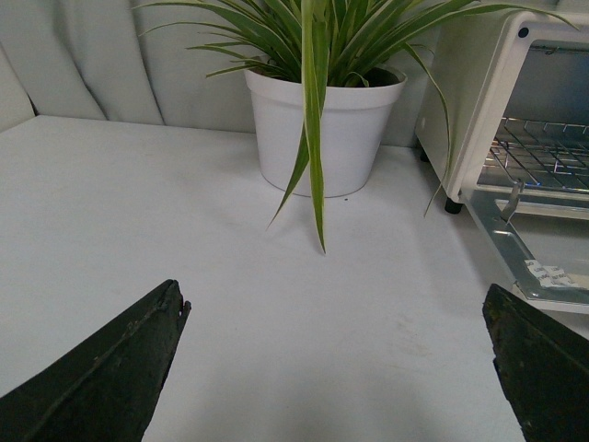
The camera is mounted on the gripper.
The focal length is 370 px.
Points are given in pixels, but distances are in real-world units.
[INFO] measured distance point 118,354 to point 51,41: 24.2 in
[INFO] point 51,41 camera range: 20.4 in
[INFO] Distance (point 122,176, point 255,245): 8.6 in
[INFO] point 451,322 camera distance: 11.1 in
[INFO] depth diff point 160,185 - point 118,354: 14.5 in
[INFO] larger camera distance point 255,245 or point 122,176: point 122,176
